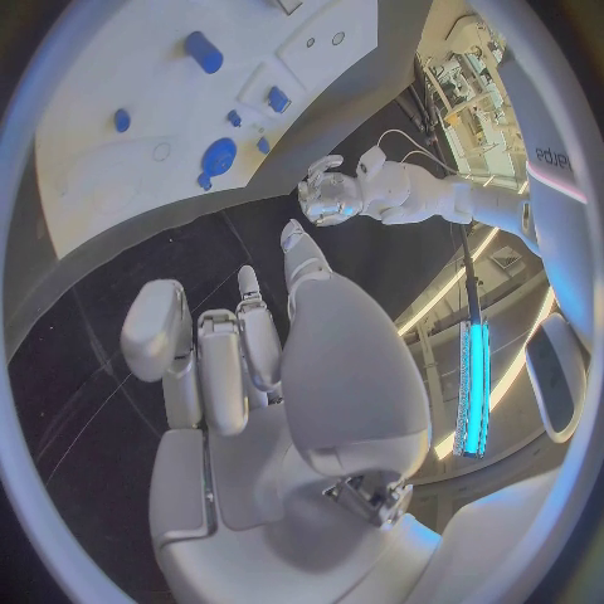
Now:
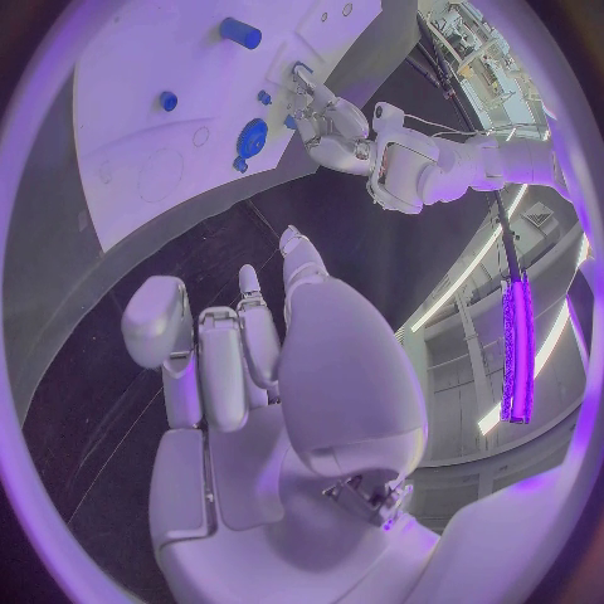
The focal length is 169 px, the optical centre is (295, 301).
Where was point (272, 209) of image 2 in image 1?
[242, 222]
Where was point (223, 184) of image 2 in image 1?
[185, 199]
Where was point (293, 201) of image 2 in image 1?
[264, 218]
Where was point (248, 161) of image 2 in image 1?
[213, 179]
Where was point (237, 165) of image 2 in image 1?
[200, 182]
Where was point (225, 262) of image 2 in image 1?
[188, 270]
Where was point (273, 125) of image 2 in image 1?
[243, 146]
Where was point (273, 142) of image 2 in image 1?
[243, 163]
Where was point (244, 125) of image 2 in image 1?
[210, 143]
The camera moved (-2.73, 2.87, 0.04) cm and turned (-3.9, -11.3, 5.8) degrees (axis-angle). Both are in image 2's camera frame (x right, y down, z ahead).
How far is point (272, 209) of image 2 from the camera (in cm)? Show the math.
In image 1: (242, 222)
Lens distortion: too large to triangulate
Depth: about 95.0 cm
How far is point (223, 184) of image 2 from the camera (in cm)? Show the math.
In image 1: (185, 199)
Lens distortion: too large to triangulate
Depth: about 27.5 cm
